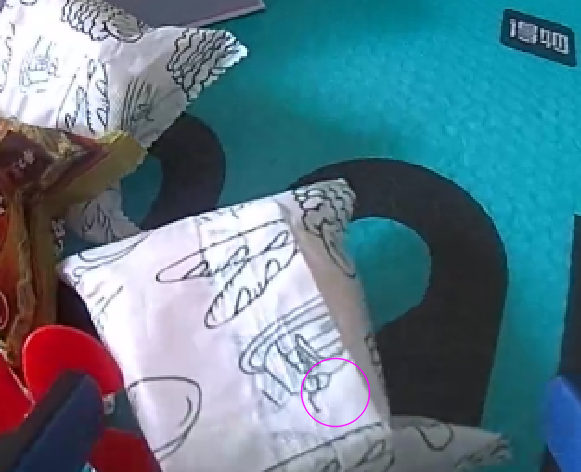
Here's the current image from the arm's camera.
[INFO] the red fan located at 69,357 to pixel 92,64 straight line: 93 mm
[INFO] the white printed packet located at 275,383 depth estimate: 100 mm
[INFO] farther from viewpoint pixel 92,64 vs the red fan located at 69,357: pixel 92,64
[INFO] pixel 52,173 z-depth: 139 mm
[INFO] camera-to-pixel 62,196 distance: 145 mm
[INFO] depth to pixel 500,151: 188 mm
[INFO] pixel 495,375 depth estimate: 142 mm
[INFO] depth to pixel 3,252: 129 mm
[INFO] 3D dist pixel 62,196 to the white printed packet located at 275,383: 87 mm
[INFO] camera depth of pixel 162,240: 119 mm
